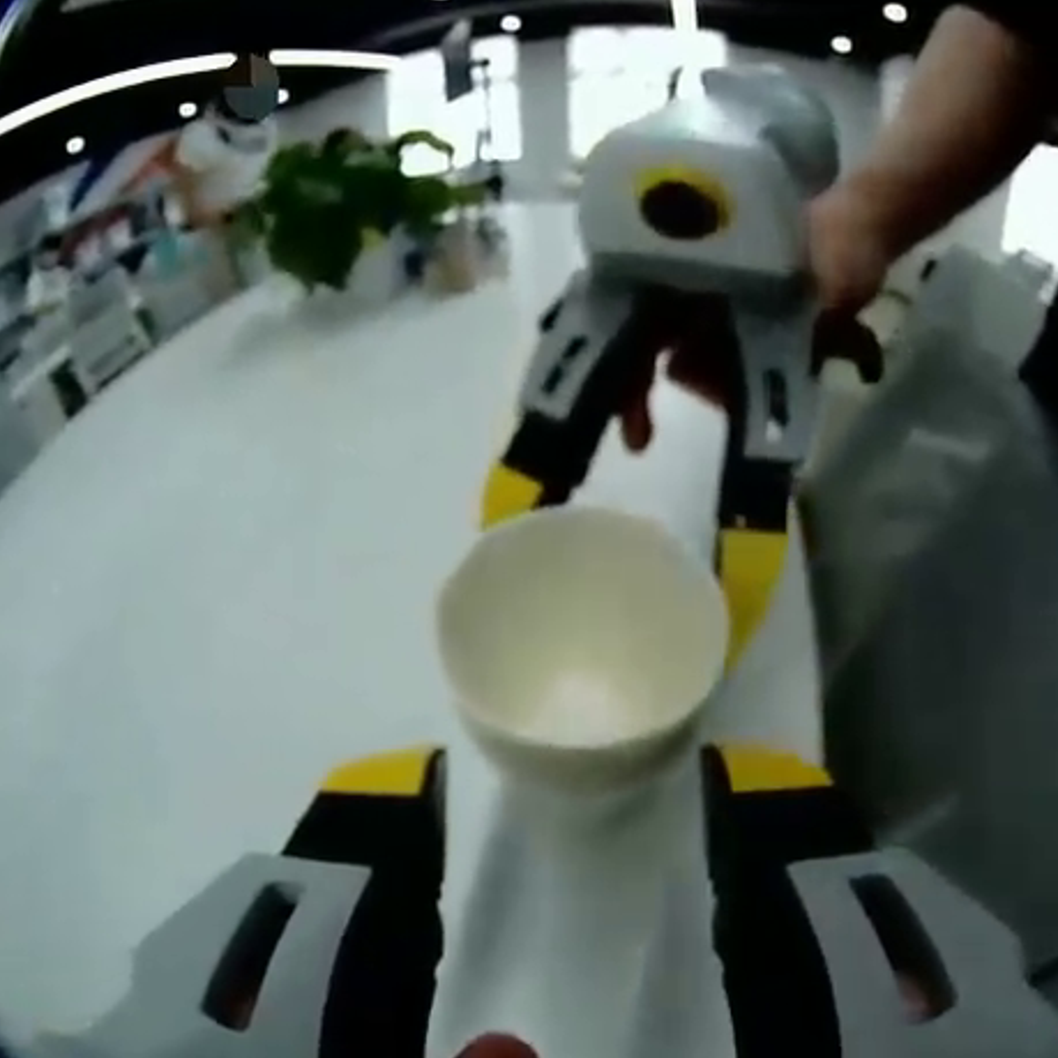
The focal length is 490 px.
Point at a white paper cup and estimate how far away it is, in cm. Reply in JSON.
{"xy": [582, 618], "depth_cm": 13.4}
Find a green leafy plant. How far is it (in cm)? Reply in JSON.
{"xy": [335, 194], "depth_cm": 46.6}
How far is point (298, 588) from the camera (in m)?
0.28
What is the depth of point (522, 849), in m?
0.17
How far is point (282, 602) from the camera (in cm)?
26.9
